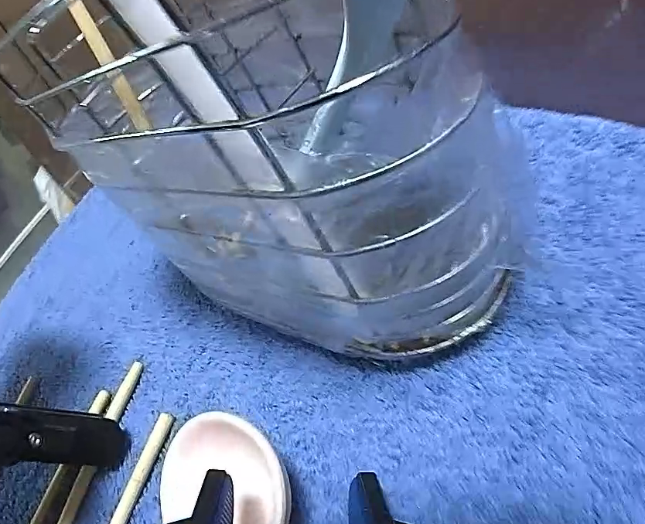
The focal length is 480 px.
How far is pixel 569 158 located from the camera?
180mm

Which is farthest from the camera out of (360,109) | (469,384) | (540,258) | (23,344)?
(23,344)

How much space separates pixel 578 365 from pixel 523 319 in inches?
0.92

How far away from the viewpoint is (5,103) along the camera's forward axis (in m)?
0.574

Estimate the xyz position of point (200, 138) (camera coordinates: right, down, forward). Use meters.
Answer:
(-0.026, -0.027, 0.099)

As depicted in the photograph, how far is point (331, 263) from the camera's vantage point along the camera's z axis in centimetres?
11.3

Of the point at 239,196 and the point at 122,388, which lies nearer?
the point at 239,196

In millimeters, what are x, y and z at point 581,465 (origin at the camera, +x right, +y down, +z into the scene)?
(70, 50, 105)

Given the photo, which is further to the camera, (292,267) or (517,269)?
(517,269)

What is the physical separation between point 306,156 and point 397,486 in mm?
89

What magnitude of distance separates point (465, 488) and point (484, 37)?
19.2 cm

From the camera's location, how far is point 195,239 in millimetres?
137

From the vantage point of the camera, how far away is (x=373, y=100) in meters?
0.084

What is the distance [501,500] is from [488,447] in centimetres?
1.6

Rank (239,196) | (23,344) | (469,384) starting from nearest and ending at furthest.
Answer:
(239,196) < (469,384) < (23,344)

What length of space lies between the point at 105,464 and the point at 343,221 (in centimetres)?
12.9

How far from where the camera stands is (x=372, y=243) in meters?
0.106

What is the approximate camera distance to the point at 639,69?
16.0cm

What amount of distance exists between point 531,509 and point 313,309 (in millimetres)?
80

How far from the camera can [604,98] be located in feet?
0.602

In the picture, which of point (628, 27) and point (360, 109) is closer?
point (360, 109)

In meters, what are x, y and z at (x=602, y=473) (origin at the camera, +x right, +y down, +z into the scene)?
(0.076, 0.051, 0.101)

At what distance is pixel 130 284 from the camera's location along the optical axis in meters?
0.230
